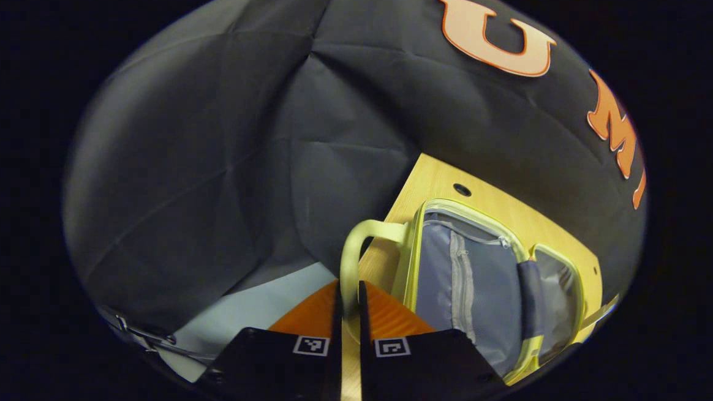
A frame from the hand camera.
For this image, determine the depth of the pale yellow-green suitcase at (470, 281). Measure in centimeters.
21.6 cm.
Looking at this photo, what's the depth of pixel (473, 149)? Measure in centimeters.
48.7 cm.
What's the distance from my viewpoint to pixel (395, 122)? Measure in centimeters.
53.0 cm.
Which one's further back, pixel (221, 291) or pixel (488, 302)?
Pixel (221, 291).
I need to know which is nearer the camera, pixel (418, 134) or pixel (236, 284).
Pixel (418, 134).
